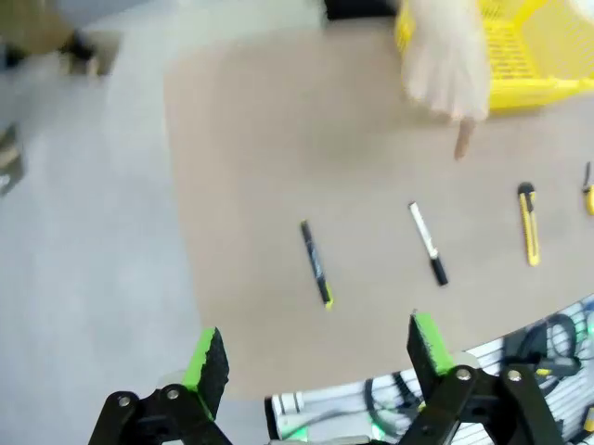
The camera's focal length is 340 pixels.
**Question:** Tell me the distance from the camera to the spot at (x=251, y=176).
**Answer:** Maybe 49 centimetres.

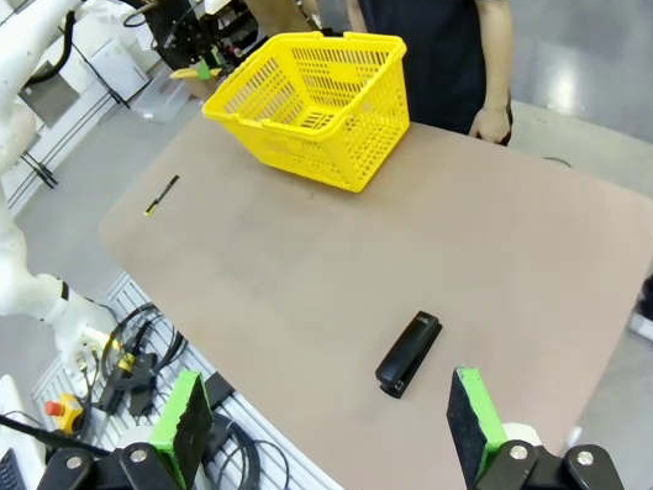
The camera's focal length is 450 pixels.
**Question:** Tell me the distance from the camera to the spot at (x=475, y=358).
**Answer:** Maybe 56 centimetres.

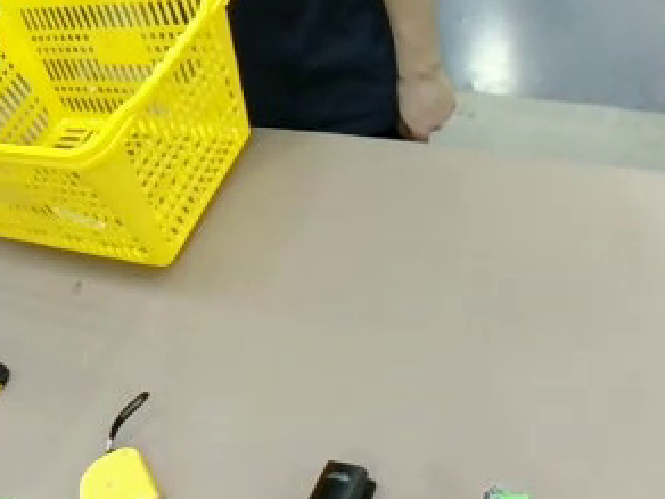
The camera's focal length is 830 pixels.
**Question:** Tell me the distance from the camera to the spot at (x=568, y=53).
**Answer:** Maybe 229 centimetres.

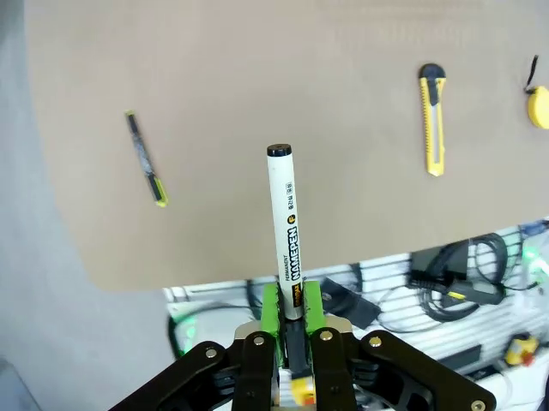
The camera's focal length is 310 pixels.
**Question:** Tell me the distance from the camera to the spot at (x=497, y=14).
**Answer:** Maybe 29 centimetres.

